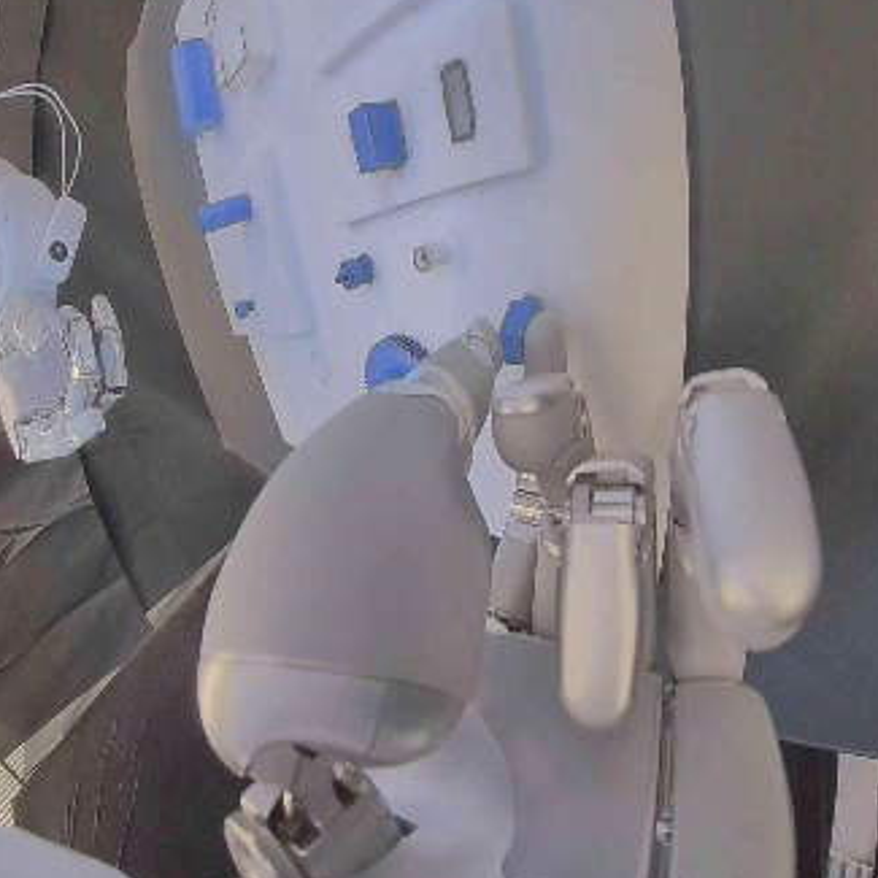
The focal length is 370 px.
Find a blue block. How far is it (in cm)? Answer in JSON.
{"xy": [374, 136], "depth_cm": 12.7}
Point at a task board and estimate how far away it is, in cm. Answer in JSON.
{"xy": [498, 120], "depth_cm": 11.3}
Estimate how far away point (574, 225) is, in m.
0.122
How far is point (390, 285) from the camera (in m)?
0.191
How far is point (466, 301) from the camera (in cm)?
16.6
